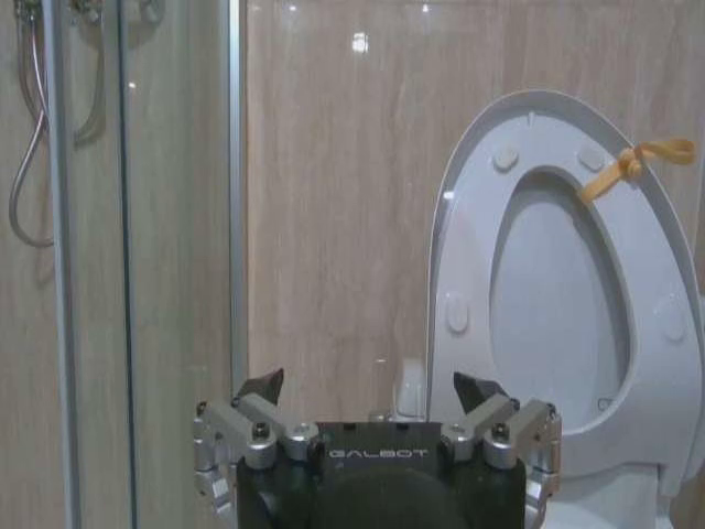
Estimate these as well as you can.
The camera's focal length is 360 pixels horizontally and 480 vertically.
What's the z-distance of the point at (380, 170) from the camera, in m? Return JSON.
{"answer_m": 0.773}
How far into the scene is the point at (496, 219), counting from the camera, in m? Return JSON.
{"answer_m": 0.533}
From where this photo was taken, how far away is the point at (576, 90), in m? Return JSON.
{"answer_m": 0.753}
does the point at (562, 66) sit further than 0.98 meters away from the lens
Return JSON.
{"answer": false}
Distance from the point at (562, 66) to the point at (370, 194), in m? Return JSON.
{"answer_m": 0.458}
Let me know whether the point at (527, 294) is farther from the camera than 0.3 meters. Return JSON.
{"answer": true}
Who is nearer to the camera, the point at (517, 370) or the point at (370, 194)? Return JSON.
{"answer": "point at (517, 370)"}
